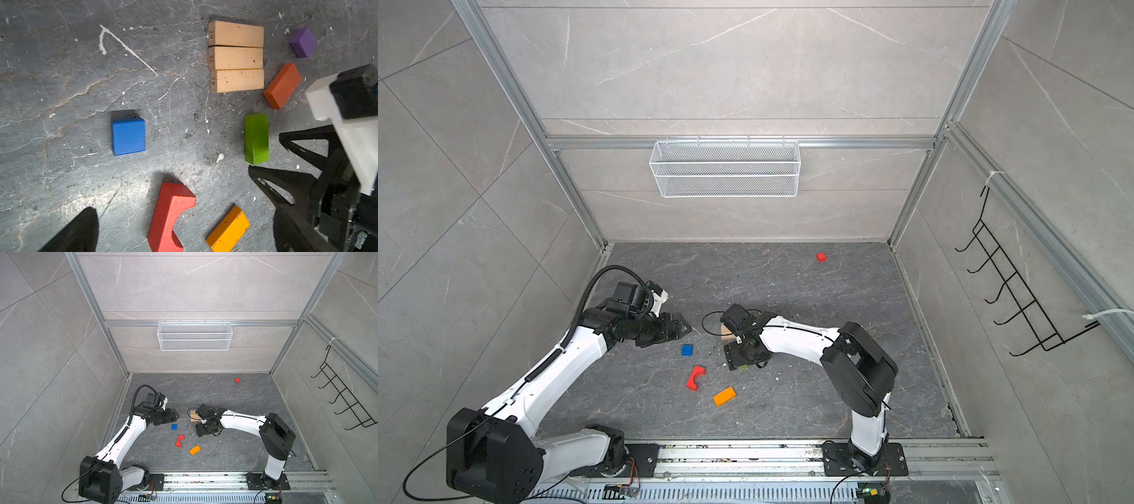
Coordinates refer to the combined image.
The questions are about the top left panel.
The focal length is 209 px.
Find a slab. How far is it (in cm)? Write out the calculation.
Pixel: (282, 85)
Opposite edges: (269, 104), (297, 68)
Size in the image = √((297 - 269)² + (104 - 68)²) = 46 px
Physical size ≈ 6.5 cm
Depth = focal length · physical size / size in the image = 209 · 6.5 / 46 = 29.5 cm
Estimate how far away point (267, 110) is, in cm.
30.1
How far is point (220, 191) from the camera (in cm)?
27.2
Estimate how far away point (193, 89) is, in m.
0.24
